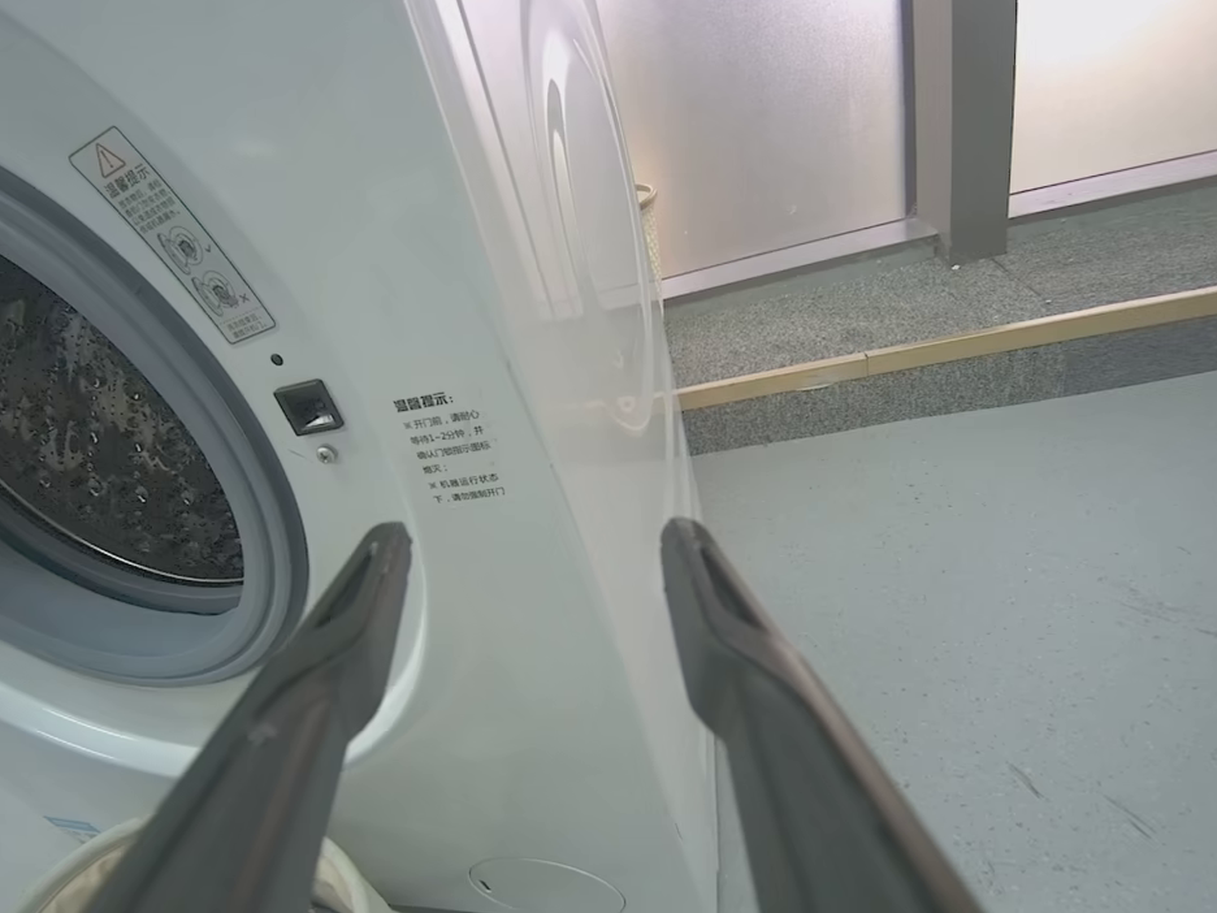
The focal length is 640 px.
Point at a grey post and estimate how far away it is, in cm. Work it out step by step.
Location: (953, 113)
Edge pixels: (914, 124), (1012, 124)
Apparent size = 1012 - 914 = 98 px
Actual size ≈ 13.6 cm
Depth = focal length × actual size / apparent size = 640 × 13.6 / 98 = 88.8 cm
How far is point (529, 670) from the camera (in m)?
0.308
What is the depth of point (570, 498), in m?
0.252
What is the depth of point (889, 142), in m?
1.068
